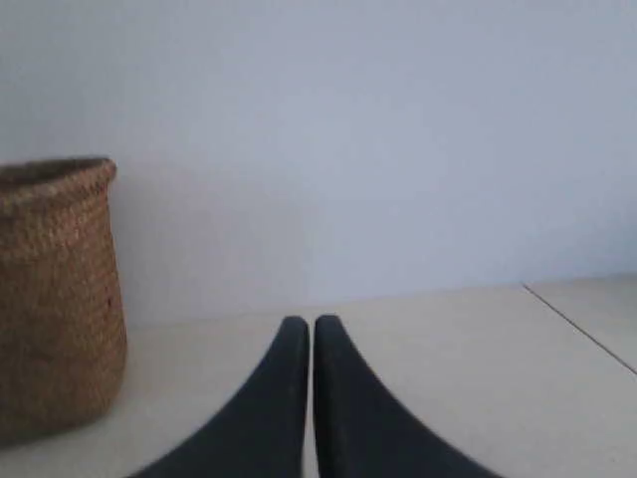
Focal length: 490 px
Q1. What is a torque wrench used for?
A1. It tightens a nut or bolt to a set amount of torque.

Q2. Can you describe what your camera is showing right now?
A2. A brown woven-looking container stands at the left on a pale flat surface in front of a plain light wall, with my two dark gripper fingers at the bottom.

Q3. Has the tabletop located at (x=582, y=323) got more than 10 inches of space between it and the camera? Format: JSON
A3. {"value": true}

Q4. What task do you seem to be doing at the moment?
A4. Unclear; the gripper isn't holding anything visible

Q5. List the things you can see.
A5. Brown container, pale surface, plain wall, dark gripper fingers

